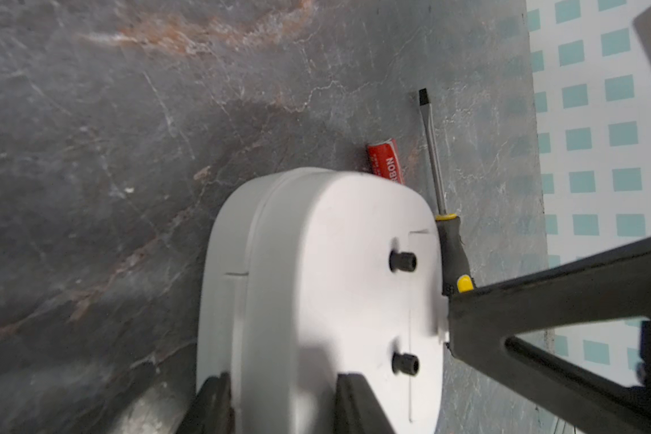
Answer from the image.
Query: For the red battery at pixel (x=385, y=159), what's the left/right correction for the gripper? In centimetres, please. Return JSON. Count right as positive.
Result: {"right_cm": 5.2}
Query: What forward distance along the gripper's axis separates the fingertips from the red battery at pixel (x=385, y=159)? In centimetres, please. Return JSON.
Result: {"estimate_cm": 10.7}
